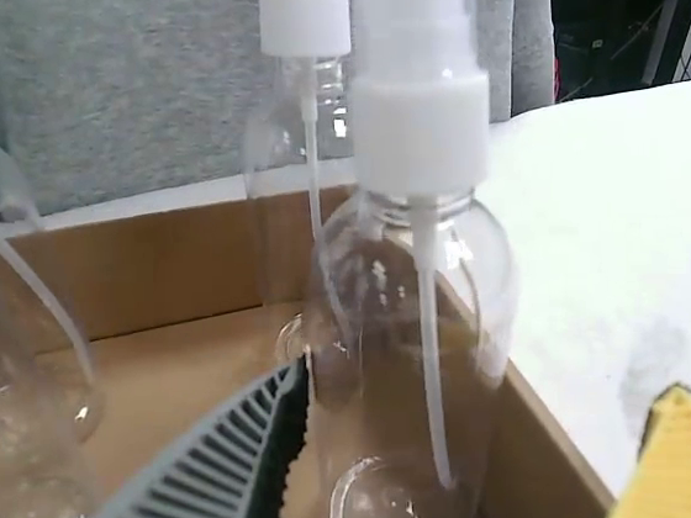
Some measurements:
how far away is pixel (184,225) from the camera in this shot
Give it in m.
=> Roughly 0.256 m from the viewpoint.
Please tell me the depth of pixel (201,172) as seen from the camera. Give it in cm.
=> It's about 38.1 cm away.
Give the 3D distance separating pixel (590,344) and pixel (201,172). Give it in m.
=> I'd say 0.264 m.
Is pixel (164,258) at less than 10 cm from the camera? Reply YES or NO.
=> NO
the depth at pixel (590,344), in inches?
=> I'd say 10.3 in.
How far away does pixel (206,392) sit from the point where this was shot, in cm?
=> Roughly 24.0 cm.
